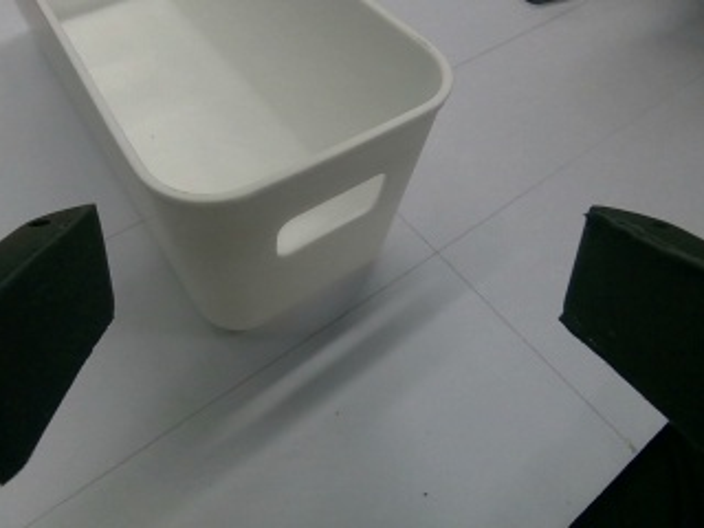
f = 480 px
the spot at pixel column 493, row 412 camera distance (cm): 19
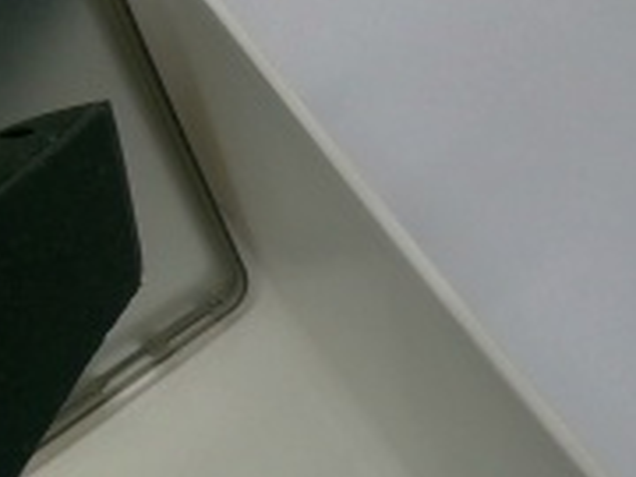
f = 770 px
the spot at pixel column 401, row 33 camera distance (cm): 30
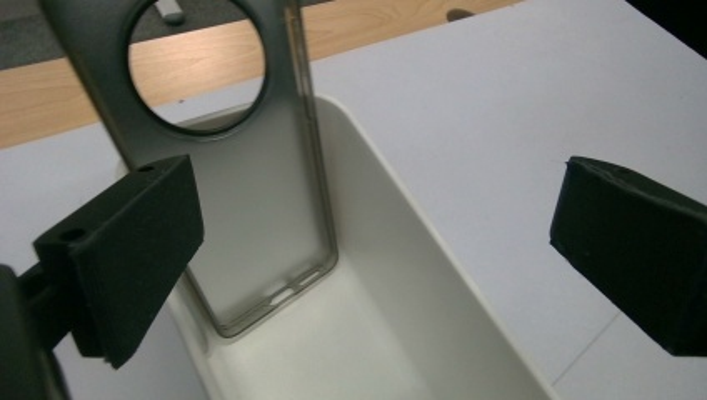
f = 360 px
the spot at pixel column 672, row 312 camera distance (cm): 6
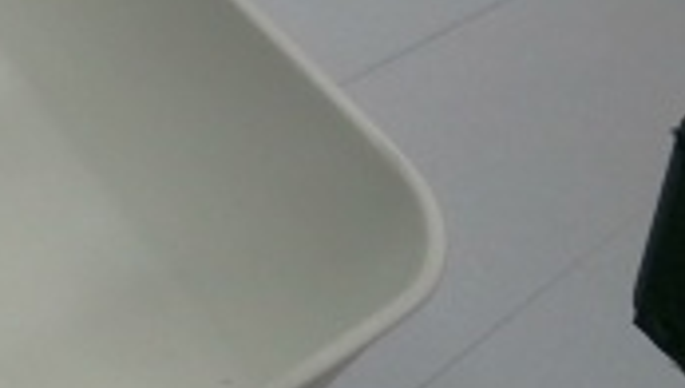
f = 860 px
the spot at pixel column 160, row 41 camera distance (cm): 19
